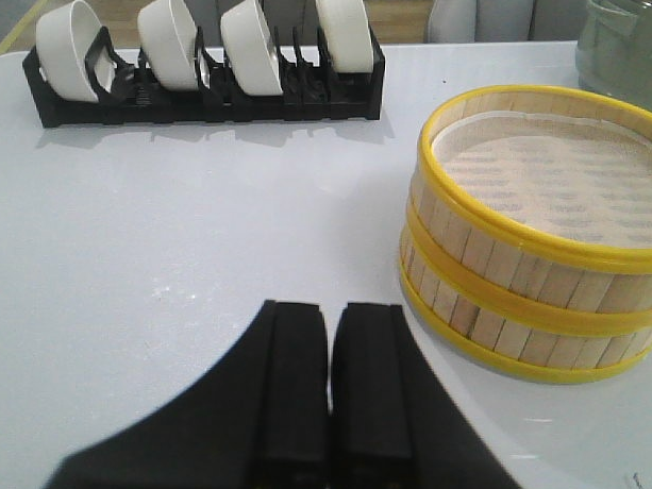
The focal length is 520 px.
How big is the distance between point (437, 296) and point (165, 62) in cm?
41.5

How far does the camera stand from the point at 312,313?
0.110 m

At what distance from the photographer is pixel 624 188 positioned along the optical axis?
40.6cm

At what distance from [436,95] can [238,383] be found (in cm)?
68.4

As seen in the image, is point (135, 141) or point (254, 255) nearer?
point (254, 255)

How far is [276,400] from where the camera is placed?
84mm

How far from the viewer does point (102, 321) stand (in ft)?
1.333

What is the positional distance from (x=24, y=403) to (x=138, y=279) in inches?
4.78

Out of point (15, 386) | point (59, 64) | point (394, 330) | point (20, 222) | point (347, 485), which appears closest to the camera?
point (347, 485)

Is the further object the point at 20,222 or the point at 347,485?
the point at 20,222

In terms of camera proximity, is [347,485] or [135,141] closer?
[347,485]

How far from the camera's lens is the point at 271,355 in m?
0.094

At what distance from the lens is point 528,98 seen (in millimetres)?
456

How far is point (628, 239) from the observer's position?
1.186 ft

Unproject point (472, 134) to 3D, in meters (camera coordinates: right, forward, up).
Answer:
(0.126, 0.445, 0.095)

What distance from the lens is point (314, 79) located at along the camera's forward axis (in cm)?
68.5

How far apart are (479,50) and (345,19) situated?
1.084 feet

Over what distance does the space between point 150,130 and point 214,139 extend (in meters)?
0.079

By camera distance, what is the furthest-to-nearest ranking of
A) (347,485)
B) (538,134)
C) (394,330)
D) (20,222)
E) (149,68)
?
(149,68) → (20,222) → (538,134) → (394,330) → (347,485)

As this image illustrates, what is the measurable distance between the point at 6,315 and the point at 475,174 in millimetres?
380

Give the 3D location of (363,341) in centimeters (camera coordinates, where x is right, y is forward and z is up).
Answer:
(0.7, 9.9, -1.8)

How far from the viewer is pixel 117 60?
668 mm

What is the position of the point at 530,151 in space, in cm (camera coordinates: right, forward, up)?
(17.3, 44.0, 7.9)
